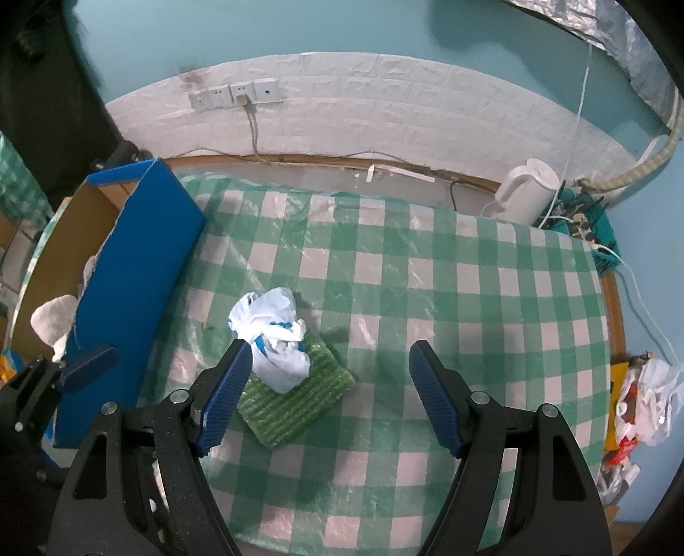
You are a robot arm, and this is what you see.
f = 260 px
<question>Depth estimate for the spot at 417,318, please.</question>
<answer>26.6 centimetres</answer>
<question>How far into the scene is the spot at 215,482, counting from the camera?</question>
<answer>18.2 centimetres</answer>
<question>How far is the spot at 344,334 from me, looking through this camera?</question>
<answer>26.2 centimetres</answer>
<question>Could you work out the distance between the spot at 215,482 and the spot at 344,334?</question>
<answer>20.9 centimetres</answer>
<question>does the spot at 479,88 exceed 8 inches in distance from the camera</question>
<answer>yes</answer>
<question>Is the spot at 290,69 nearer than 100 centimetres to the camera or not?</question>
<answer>yes</answer>
